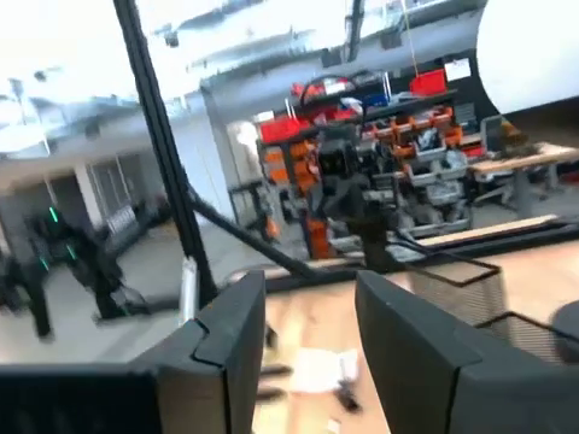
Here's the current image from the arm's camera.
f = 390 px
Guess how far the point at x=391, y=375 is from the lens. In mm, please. About 82 mm.
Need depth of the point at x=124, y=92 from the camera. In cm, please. 433.3 cm, roughly.
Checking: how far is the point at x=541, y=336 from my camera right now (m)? The point at x=541, y=336 sits about 0.394 m away.
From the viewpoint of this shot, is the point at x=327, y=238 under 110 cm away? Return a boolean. False
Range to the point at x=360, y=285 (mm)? Maybe 101 mm.
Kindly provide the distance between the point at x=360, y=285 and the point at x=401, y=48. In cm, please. Straight line: 442.2 cm.
